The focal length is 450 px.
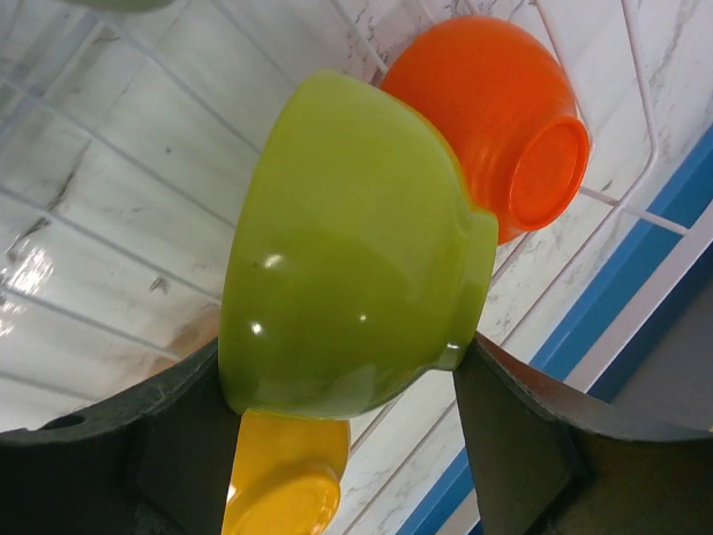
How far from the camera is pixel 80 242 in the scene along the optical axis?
6.95 inches

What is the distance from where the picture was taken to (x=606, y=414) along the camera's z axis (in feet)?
0.24

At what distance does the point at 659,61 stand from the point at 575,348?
9.56 inches

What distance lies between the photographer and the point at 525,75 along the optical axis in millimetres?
173

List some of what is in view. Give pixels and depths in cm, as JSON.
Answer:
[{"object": "lime green bowl", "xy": [346, 257], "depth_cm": 9.7}, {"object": "red-orange bowl", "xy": [485, 119], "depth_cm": 16.8}]

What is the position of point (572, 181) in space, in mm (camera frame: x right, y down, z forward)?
(94, -37, 195)

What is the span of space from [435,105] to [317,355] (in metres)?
0.12

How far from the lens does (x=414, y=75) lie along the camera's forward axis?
0.18 m

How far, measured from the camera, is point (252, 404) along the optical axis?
0.363ft

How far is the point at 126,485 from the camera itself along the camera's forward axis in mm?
67

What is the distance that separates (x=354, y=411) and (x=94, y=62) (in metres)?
0.15

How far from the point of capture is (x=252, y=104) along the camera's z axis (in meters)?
0.19

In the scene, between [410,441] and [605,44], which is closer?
[605,44]

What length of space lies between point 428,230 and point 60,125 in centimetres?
13.8

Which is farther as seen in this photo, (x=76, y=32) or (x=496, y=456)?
(x=76, y=32)

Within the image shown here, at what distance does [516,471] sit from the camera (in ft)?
0.28

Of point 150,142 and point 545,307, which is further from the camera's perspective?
point 545,307

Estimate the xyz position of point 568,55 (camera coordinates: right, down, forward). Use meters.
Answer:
(0.126, -0.126, 0.266)
